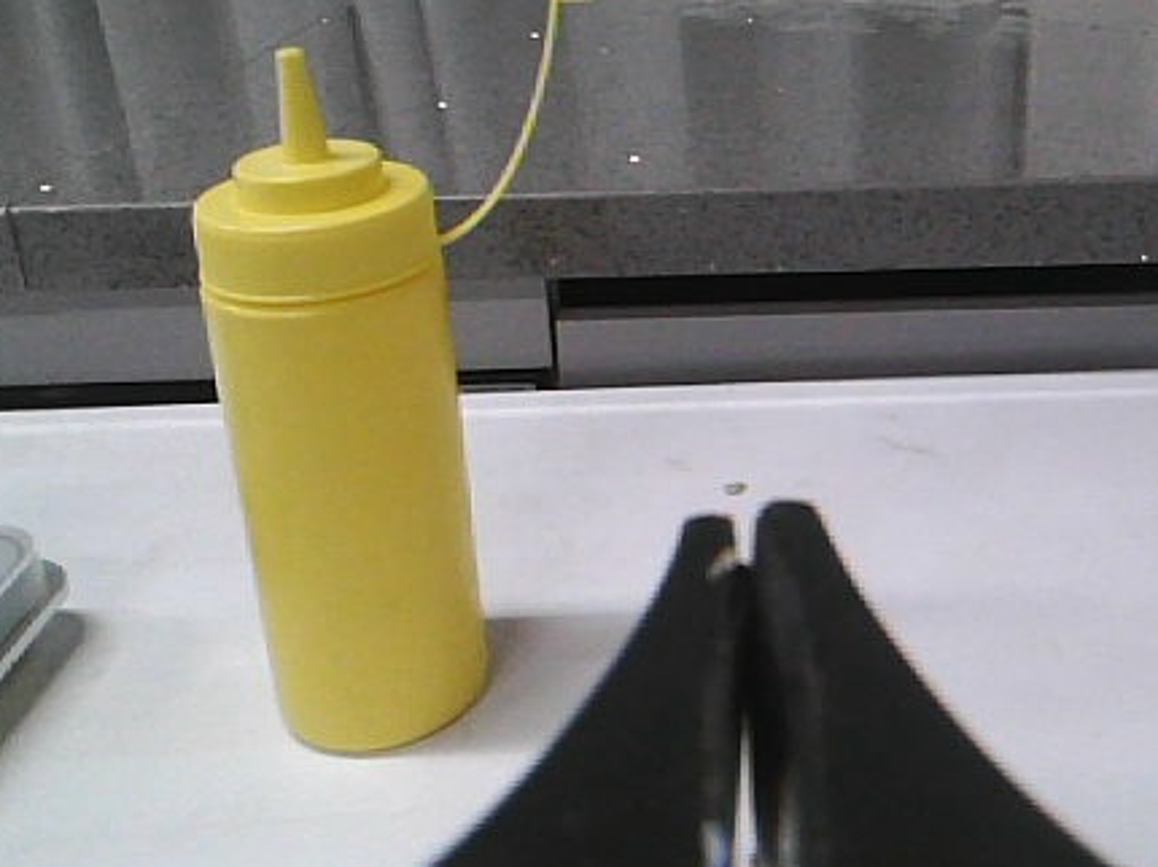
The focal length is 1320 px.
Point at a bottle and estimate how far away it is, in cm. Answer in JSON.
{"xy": [321, 265], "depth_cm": 32.1}
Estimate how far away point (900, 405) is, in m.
0.578
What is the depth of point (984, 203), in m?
0.568
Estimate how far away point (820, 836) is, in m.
0.071
